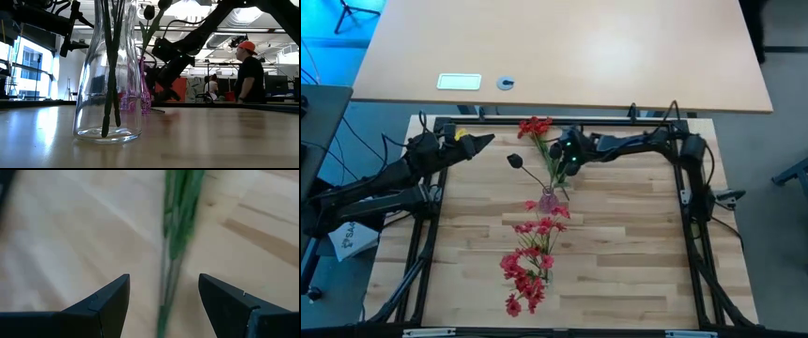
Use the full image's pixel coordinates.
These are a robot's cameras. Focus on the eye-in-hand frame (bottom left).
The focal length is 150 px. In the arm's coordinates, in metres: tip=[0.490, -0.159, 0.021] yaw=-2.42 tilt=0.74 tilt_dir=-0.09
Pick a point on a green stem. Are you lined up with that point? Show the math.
Green stem: at (174, 259)
Going straight down, the gripper lands at: (179, 279)
Offset right in the image ≈ -0.004 m
Offset up in the image ≈ 0.018 m
Image right, in the arm's axes = (cos(yaw), sin(yaw)) = (cos(-2.42), sin(-2.42)) = (-0.751, -0.661)
Image up, in the arm's axes = (-sin(yaw), cos(yaw)) = (0.661, -0.751)
Move = offset right × image right + offset up × image up = -0.004 × (-0.751, -0.661) + 0.018 × (0.661, -0.751) = (0.015, -0.011) m
Target = tip + move = (0.490, -0.159) + (0.015, -0.011) = (0.505, -0.170) m
Distance to move = √(0.015² + (-0.011)²) = 0.019 m
Lined up (within 0.02 m)? 0.019 < 0.02, so yes
